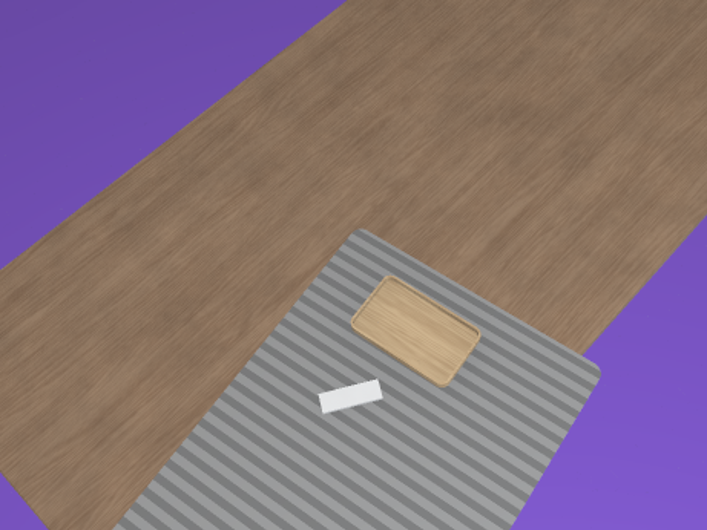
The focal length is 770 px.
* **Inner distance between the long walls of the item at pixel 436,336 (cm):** 8 centimetres
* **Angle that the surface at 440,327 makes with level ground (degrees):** 0°
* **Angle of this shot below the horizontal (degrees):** 62°
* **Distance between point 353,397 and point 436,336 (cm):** 12 centimetres
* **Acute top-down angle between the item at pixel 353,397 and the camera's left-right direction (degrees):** 13°
